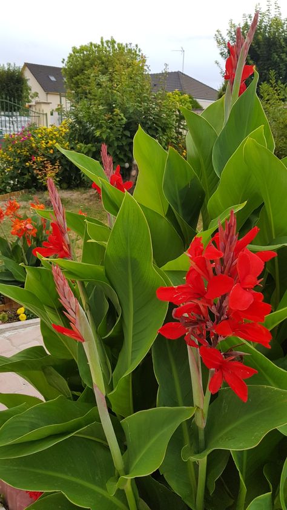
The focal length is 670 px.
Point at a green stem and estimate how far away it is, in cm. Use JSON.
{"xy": [196, 384], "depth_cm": 103.3}
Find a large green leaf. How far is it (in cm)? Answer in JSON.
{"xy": [132, 293], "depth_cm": 120.3}
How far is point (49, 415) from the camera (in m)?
1.241
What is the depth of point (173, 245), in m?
1.386
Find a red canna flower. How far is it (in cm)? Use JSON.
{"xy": [220, 300], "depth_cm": 92.0}
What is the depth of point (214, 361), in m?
0.929
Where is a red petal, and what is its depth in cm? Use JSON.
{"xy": [238, 369], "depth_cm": 93.9}
